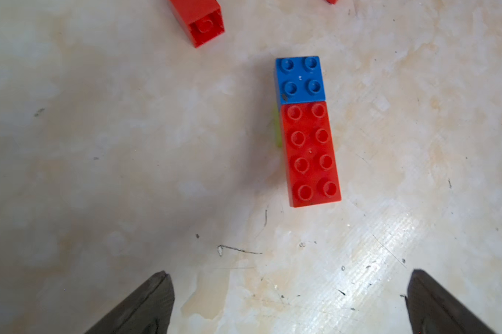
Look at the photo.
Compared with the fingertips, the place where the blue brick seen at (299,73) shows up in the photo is higher.
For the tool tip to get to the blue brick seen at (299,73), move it 0.4 inches to the right, 2.1 inches up and 4.4 inches forward.
